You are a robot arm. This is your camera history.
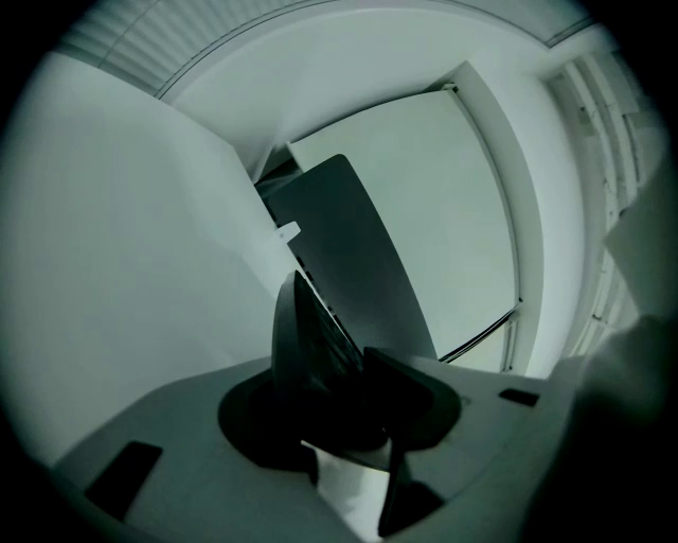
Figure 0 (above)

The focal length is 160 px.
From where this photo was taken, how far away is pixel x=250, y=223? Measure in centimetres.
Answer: 29.7
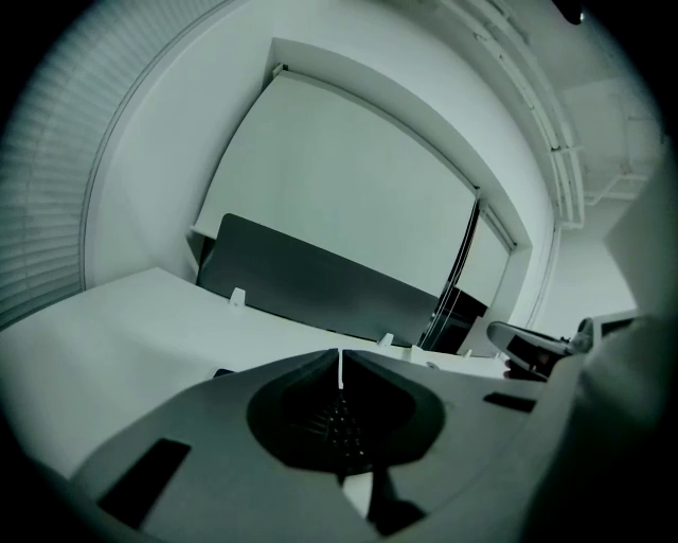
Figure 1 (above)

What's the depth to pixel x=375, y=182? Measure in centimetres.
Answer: 61.2
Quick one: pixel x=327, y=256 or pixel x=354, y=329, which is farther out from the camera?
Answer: pixel x=354, y=329
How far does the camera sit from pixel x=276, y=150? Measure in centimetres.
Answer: 50.5
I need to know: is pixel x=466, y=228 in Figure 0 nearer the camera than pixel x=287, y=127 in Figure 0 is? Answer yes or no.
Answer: no
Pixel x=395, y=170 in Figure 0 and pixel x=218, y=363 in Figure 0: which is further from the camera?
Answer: pixel x=395, y=170 in Figure 0
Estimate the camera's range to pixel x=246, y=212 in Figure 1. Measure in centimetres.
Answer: 53.2
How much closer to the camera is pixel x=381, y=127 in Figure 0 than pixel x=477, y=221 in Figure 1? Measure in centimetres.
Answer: 38.0
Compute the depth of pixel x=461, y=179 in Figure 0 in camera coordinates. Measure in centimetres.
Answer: 51.0
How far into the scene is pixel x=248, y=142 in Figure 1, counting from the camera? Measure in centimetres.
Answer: 47.1
